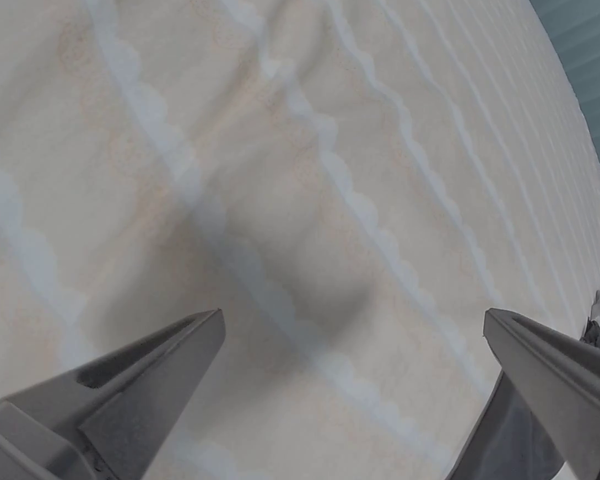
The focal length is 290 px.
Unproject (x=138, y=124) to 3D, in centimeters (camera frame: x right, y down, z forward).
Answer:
(-7.6, -4.8, 11.7)

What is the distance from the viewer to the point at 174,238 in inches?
4.91

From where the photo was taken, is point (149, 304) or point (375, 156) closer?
point (149, 304)

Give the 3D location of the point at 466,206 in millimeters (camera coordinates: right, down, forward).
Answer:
(146, -25, 226)

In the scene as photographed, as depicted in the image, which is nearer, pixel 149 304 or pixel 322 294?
pixel 149 304

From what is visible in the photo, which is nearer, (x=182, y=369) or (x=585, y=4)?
(x=182, y=369)

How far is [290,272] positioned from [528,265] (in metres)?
0.309

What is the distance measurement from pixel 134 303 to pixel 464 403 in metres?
0.259

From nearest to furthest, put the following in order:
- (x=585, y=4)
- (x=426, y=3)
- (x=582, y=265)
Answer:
1. (x=426, y=3)
2. (x=582, y=265)
3. (x=585, y=4)

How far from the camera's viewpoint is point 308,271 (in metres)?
0.155

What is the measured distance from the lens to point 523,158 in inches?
11.93

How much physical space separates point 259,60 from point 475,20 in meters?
0.384

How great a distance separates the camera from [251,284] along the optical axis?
5.53 inches

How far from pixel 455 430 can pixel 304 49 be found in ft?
1.054

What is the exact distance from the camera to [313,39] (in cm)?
15.8

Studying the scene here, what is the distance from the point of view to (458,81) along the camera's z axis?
0.783 feet

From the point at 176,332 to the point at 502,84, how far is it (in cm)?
45.8

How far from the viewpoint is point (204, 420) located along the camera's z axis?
12.7cm

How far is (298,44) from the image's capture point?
0.153 m

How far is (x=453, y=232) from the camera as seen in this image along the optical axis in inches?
8.44

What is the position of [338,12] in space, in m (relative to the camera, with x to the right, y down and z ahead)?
(0.023, -0.167, 0.168)

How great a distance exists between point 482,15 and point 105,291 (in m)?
0.562

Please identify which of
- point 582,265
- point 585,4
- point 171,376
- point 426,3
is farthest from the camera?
point 585,4
